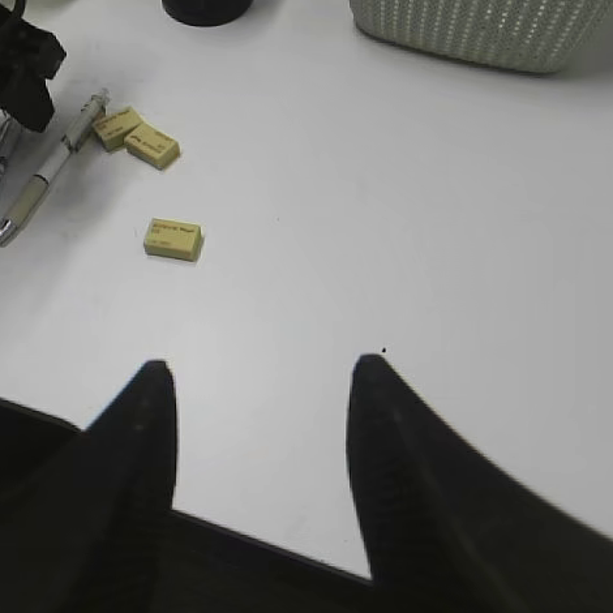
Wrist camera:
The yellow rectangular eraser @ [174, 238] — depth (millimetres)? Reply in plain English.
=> Looking through the camera, the yellow rectangular eraser @ [174, 238] is about 376 millimetres away.
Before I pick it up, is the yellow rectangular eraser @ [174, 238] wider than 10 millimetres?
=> yes
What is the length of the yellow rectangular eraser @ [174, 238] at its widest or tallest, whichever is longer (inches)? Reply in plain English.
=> Judging from the image, the yellow rectangular eraser @ [174, 238] is about 1.3 inches long.
